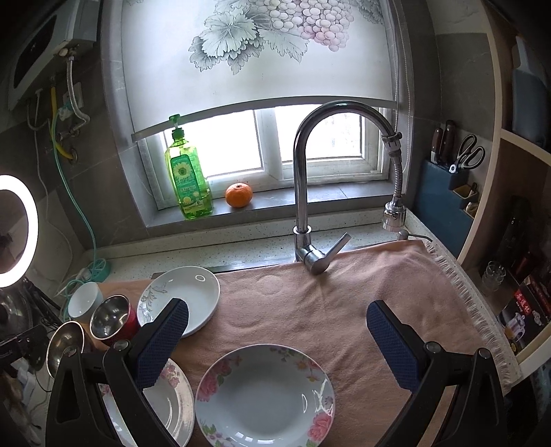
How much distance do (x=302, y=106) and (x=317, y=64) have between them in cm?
14.6

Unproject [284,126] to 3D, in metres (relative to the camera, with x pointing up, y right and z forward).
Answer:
(0.331, 0.023, 0.564)

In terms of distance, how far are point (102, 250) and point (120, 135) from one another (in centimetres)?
40.9

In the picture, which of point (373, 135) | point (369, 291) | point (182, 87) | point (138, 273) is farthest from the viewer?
point (373, 135)

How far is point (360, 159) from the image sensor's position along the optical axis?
0.655 meters

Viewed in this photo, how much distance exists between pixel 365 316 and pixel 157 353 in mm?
326

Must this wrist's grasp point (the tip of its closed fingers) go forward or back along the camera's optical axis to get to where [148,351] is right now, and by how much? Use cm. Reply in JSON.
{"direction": "back", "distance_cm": 6.3}

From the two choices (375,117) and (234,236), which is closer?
(375,117)

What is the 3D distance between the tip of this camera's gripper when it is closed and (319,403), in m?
0.191

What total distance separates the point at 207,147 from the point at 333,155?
0.411 m

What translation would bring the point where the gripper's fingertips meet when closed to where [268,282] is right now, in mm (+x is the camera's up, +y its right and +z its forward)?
(-48, -17, 283)

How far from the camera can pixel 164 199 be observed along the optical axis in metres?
0.629

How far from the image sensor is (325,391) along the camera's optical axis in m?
0.210

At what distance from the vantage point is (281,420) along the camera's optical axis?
0.202m

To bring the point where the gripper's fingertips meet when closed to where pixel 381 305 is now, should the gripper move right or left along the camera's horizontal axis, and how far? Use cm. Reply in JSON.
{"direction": "right", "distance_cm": 5.4}

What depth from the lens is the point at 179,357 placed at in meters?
0.283

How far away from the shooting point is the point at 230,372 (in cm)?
25.2

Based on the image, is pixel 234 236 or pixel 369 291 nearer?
pixel 369 291

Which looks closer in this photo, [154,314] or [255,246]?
[154,314]

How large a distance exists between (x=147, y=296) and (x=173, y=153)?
0.333m

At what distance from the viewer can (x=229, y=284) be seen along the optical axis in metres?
0.418

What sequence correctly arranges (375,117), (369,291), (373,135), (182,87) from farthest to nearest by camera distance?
(373,135), (182,87), (369,291), (375,117)

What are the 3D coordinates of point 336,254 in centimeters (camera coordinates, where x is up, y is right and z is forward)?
(-2.9, 11.4, 39.6)

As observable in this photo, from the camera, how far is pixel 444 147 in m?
0.390

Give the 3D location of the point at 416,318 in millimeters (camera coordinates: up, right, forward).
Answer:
(-138, 241, 291)

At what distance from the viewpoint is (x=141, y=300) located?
14.00 inches

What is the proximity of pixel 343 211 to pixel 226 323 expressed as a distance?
0.423m
